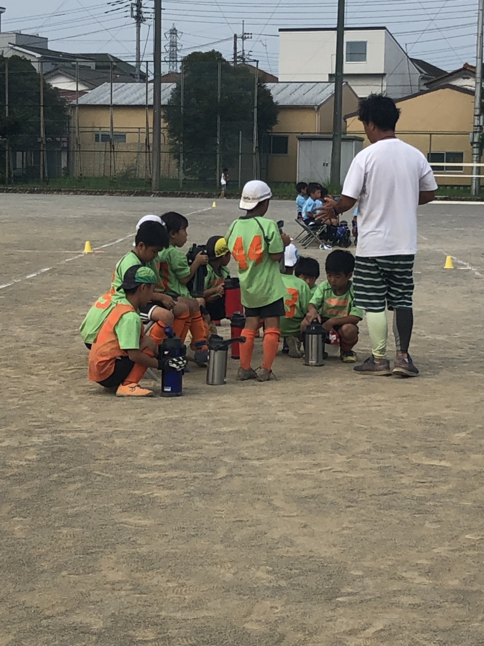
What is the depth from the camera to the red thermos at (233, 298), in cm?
882.8
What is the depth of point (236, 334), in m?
8.492
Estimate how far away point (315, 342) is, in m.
8.398
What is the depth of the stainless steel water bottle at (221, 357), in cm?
754.7
